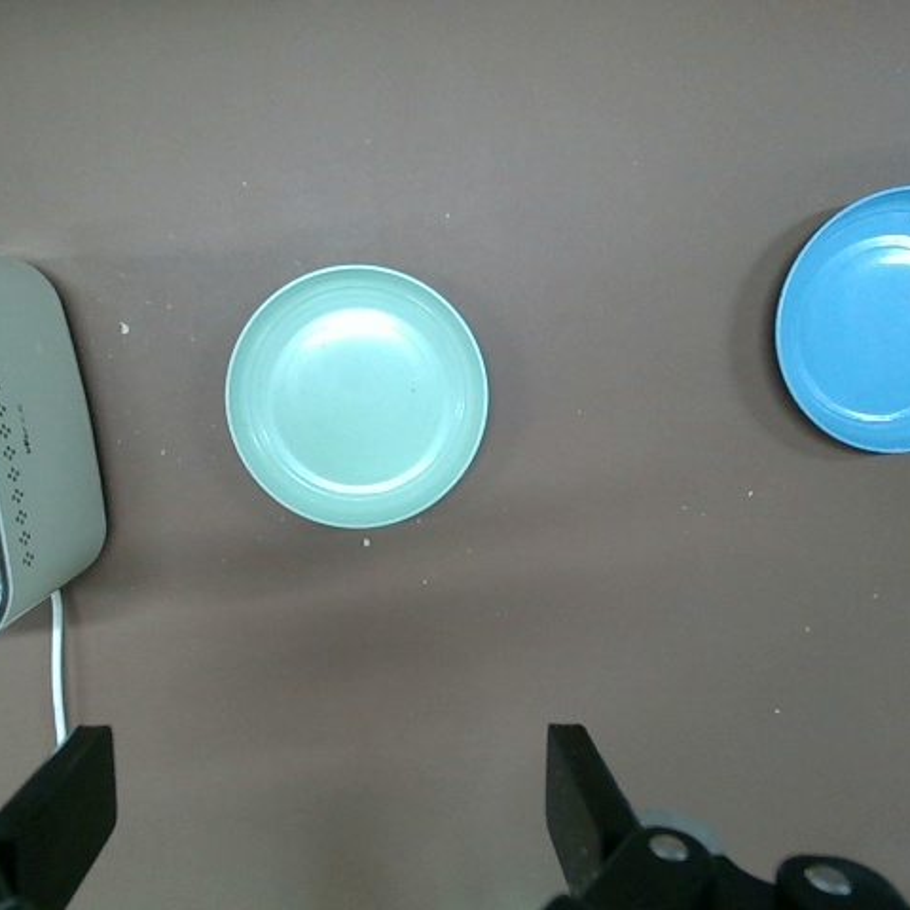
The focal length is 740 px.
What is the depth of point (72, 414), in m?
0.539
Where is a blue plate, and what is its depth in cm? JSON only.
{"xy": [880, 294], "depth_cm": 56.1}
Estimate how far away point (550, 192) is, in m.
0.557
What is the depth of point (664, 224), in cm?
56.1
